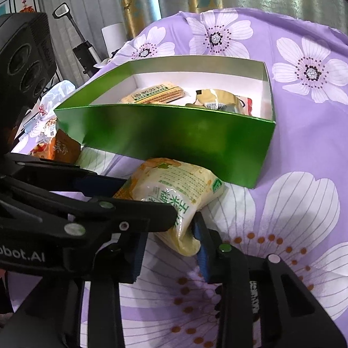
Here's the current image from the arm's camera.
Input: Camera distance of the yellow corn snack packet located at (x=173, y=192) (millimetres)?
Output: 107
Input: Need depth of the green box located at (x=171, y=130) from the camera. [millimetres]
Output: 126
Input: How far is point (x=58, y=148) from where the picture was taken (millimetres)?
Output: 148
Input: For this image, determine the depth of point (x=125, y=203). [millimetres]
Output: 78
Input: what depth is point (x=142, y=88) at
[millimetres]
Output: 325
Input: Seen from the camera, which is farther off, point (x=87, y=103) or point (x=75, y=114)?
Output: point (x=87, y=103)
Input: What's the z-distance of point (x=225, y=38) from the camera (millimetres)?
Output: 348
